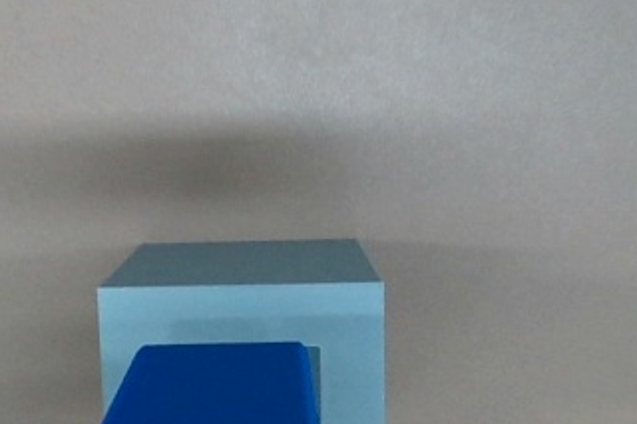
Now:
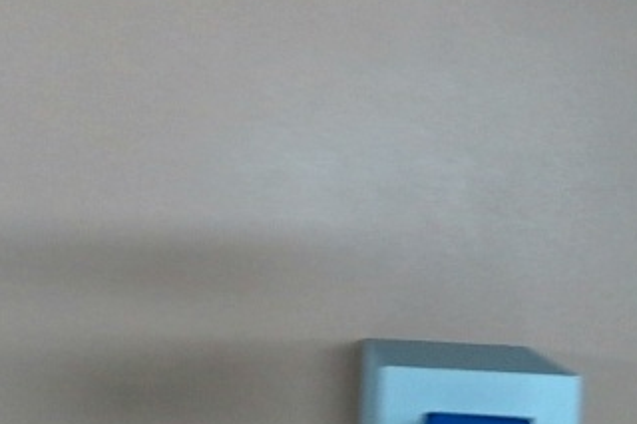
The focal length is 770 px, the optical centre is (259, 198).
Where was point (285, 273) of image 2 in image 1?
[16, 164]
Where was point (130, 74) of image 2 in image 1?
out of view
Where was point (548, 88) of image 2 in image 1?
out of view
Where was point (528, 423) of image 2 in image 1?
[305, 356]
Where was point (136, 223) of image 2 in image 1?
out of view
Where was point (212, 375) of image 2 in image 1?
out of view
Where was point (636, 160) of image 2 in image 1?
out of view
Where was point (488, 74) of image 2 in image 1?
out of view
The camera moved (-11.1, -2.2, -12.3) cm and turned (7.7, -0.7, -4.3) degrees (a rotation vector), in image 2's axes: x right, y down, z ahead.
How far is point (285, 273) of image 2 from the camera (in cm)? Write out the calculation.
Same point in image 1: (16, 164)
Lens distortion: small
With the camera's turn undone = (16, 164) rotated by (-7.7, 0.7, 4.3) degrees = (25, 250)
Shift in x = 25 − 285 = -260 px
Pixels from centre = 25 − 259 = -234 px
Depth = (focal length × move right − pixels from centre × move ahead) / shift = (770 × (-11.1) − (-234) × (-12.3)) / (-260) = (-8547 − 2878.2) / (-260) = -11425.2 / (-260) = 43.9 cm
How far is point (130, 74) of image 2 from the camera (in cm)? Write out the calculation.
Same point in image 1: out of view, so can't triangulate
Depth ≈ 44.3 cm
